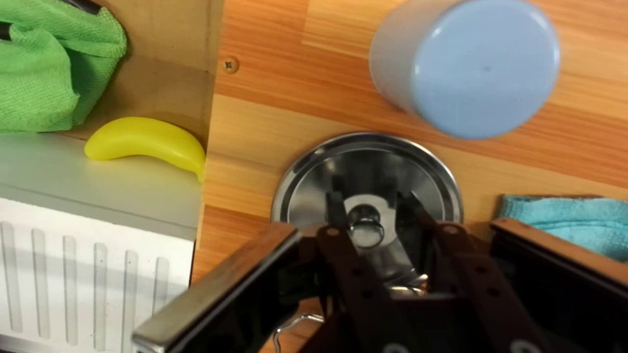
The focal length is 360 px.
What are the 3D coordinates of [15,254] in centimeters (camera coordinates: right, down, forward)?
(-18.0, 4.7, 21.7)

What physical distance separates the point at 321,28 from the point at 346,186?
74 millimetres

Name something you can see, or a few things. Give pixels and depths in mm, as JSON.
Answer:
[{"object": "silver lid", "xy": [314, 182], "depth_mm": 178}, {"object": "banana", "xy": [147, 139], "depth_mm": 271}, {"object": "blue cup", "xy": [483, 69], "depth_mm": 97}]

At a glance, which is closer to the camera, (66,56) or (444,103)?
(444,103)

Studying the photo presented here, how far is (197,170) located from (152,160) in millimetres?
49

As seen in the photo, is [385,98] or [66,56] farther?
[66,56]

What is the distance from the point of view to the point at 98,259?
21.4cm

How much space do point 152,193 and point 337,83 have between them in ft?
0.506

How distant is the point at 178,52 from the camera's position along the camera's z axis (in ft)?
0.862

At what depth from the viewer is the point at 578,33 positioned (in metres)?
0.156

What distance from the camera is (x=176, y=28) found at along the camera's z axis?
0.840 feet

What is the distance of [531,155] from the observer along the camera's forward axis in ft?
0.576

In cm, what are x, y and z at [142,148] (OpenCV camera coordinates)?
(-13.0, -2.2, 27.4)

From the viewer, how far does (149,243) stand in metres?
0.208

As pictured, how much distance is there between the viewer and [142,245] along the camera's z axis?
0.209 m

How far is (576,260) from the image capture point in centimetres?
10.3

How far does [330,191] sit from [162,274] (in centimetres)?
11.8

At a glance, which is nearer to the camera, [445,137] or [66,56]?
[445,137]
